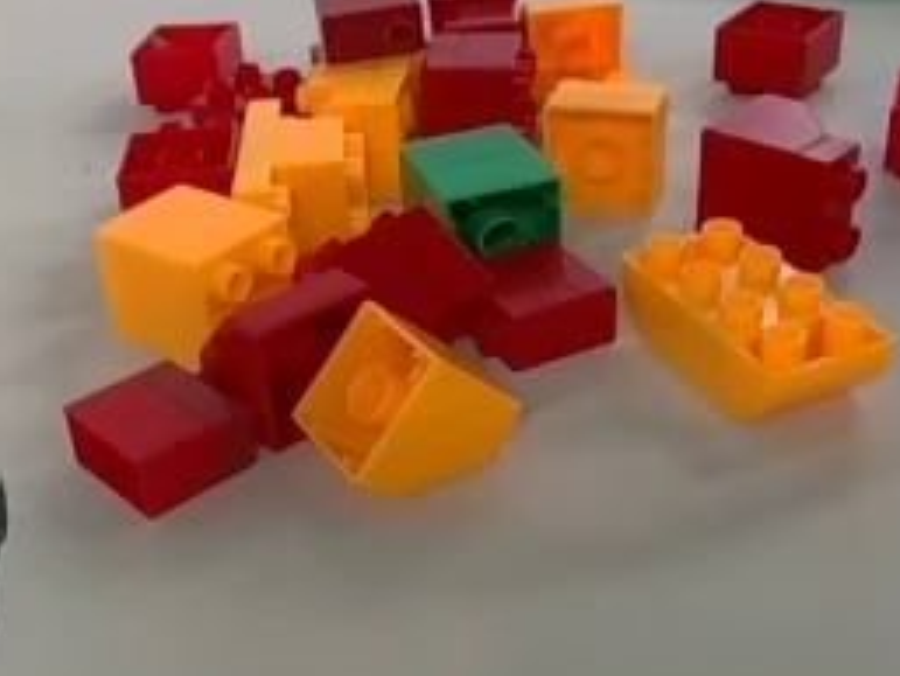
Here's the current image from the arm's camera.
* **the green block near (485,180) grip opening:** 3.2 centimetres.
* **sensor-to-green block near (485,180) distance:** 32.6 centimetres.
